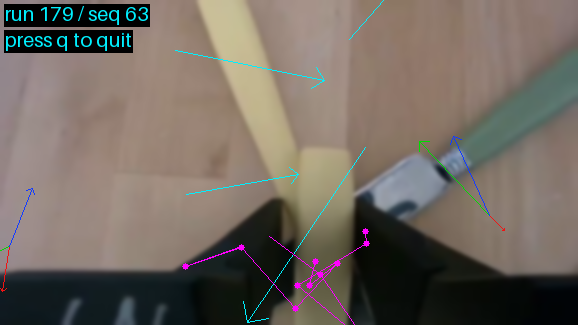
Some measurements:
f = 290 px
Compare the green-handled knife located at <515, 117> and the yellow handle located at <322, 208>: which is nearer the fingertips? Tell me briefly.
The yellow handle sits closer.
